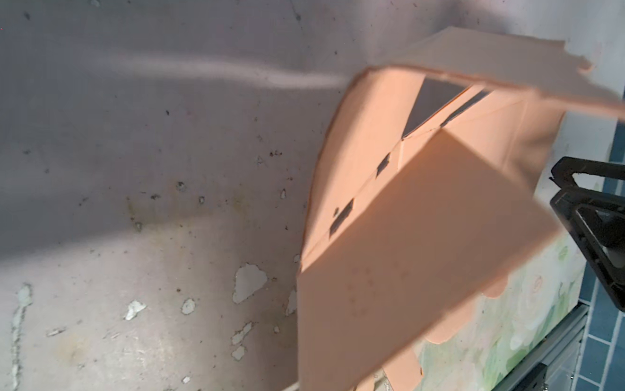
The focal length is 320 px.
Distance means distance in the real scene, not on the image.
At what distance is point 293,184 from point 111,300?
99mm

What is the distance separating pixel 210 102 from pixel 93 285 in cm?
8.6

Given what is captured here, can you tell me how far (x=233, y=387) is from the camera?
0.166m

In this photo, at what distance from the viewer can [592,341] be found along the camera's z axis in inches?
25.23

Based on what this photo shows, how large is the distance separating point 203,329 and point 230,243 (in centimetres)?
4.3

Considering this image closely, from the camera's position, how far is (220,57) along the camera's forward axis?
145mm

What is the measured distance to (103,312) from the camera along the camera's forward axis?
0.412 feet

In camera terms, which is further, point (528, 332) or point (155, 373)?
point (528, 332)

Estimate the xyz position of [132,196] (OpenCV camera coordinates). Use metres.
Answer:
(-0.074, 0.001, 0.129)

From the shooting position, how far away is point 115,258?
12.6cm

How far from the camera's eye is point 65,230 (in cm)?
11.6

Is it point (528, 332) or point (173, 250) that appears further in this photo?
point (528, 332)

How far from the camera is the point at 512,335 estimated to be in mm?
412

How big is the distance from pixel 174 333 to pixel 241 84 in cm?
11.3

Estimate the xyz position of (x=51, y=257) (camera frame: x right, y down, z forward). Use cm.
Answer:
(-9.8, 2.1, 11.4)

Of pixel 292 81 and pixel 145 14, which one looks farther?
pixel 292 81

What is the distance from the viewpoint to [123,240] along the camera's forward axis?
128mm
